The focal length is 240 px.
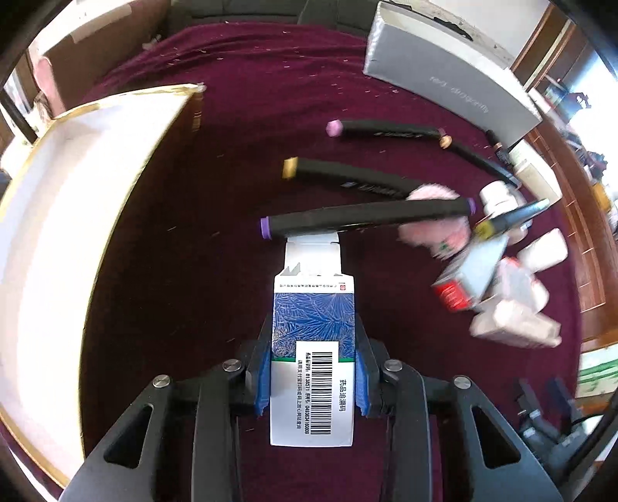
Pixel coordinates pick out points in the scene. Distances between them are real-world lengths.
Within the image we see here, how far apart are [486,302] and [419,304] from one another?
59 millimetres

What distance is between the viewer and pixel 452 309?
0.151m

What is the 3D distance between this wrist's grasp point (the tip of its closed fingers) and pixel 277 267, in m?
0.037

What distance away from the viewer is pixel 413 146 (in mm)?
199

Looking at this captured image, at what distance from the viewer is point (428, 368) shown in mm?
133

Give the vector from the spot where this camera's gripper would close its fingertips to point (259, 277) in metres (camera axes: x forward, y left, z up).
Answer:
(0.001, 0.028, 0.026)

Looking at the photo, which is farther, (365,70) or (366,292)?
(365,70)

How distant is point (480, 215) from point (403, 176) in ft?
0.307

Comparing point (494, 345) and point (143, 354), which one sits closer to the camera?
point (143, 354)

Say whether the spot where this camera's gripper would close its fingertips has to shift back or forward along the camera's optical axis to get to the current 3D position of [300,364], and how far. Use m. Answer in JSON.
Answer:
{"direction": "back", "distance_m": 0.039}

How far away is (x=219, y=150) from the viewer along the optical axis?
15.8cm

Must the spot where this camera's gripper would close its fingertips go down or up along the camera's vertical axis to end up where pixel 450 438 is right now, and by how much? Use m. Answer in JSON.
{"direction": "down", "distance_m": 0.020}

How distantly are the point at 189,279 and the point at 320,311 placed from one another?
0.078 m

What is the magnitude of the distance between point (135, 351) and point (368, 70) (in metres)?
0.382

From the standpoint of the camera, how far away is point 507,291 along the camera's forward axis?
0.129 meters

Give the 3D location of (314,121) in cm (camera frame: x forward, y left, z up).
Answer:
(18.5, -0.3, 12.5)

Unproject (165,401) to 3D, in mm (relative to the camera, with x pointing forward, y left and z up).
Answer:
(56, 47, -45)

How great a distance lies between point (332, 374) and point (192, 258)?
3.94 inches

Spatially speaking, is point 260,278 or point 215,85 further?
point 215,85

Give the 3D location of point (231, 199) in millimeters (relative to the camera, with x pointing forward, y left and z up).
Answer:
(145, 51, 41)

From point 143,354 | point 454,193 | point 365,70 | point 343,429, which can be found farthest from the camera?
point 365,70

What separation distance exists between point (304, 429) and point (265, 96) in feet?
0.857

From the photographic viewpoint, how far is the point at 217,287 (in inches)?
4.95

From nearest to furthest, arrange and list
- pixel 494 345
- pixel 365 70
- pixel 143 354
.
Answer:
1. pixel 143 354
2. pixel 494 345
3. pixel 365 70

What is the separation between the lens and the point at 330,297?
0.339 ft

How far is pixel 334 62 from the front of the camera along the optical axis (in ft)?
0.793

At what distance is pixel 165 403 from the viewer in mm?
55
